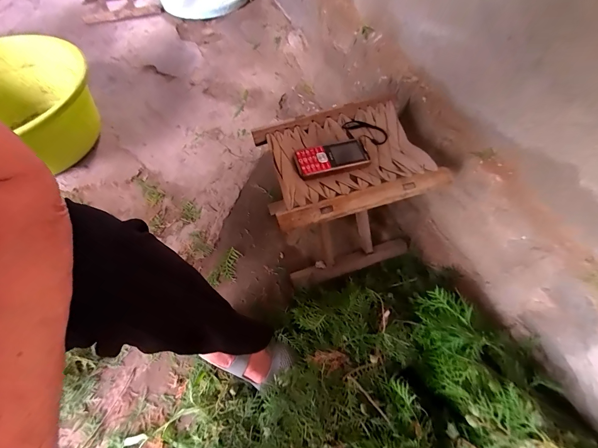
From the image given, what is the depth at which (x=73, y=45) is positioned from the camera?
759mm

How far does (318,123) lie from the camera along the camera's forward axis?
51.2 centimetres

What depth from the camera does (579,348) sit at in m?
0.410

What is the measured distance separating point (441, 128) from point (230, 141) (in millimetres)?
576

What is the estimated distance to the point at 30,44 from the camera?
81.7cm

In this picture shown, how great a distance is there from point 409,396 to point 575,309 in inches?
11.08

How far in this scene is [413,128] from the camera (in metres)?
0.616

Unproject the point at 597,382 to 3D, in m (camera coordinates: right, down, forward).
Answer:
(0.413, 0.219, 0.396)

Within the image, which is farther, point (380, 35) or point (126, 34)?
point (126, 34)

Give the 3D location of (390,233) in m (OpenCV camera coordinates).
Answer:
(0.227, 0.024, 0.706)

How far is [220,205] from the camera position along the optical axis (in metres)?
0.745

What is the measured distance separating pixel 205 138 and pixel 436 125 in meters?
0.629

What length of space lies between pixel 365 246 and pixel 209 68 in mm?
859

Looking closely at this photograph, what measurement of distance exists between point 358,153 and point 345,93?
1.197 ft

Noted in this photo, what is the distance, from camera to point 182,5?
118.7cm

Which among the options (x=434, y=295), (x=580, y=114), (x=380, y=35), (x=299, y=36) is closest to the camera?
(x=580, y=114)

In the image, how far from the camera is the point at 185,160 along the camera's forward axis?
2.711 ft

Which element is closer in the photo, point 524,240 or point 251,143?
point 524,240

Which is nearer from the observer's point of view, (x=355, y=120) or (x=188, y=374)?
(x=355, y=120)

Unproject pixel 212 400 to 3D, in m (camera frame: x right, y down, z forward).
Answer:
(-0.160, 0.327, 0.536)

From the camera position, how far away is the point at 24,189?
0.174 meters

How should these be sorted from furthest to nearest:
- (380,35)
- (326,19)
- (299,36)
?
(299,36), (326,19), (380,35)

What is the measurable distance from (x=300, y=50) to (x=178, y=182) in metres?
0.621
